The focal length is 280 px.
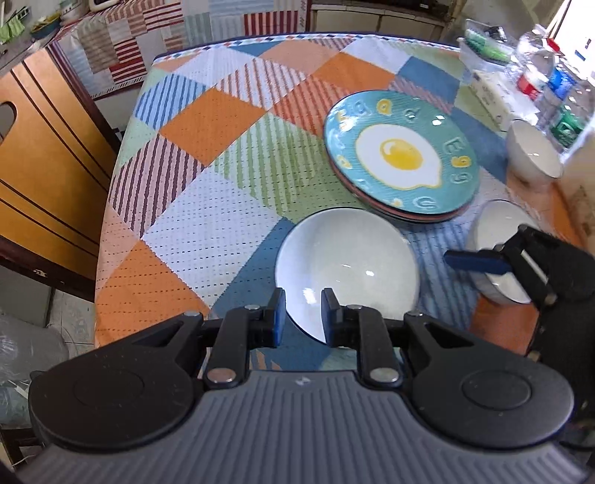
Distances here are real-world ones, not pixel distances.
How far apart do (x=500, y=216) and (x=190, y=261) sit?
353 millimetres

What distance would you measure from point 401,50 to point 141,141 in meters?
0.561

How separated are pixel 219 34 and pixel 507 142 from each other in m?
1.259

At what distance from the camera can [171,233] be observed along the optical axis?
292mm

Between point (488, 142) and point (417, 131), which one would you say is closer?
point (417, 131)

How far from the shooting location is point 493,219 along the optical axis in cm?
26.3

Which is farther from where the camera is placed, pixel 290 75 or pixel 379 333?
pixel 290 75

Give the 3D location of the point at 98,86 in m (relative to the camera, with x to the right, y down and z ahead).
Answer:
(-1.073, -0.761, 1.029)

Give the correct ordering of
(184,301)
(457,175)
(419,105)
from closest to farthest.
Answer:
(184,301) → (457,175) → (419,105)

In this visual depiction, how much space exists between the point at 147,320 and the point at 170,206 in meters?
0.137

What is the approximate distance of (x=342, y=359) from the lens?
23.9 centimetres

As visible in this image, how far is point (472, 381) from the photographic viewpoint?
5.1 cm

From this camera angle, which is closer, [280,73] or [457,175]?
[457,175]

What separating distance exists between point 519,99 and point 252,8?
113.1cm

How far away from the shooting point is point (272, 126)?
369mm

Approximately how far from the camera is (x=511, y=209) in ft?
0.838

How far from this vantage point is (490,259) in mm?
167

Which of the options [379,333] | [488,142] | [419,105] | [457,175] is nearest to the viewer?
[379,333]

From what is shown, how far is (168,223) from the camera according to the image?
29.8 cm

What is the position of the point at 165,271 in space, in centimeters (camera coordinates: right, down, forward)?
(-14.6, 4.5, 27.2)

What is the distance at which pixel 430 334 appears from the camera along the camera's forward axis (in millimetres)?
77

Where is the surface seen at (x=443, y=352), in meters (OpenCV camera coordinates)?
(0.040, 0.034, 0.065)

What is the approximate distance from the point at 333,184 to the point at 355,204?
0.037 meters
